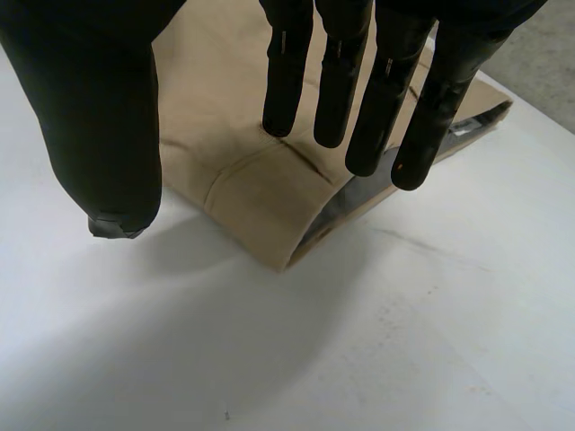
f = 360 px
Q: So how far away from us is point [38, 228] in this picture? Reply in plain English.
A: It's 12.8 cm away.
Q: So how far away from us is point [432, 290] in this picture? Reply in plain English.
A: It's 18.3 cm away.
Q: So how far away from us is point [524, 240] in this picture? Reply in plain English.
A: It's 25.1 cm away.
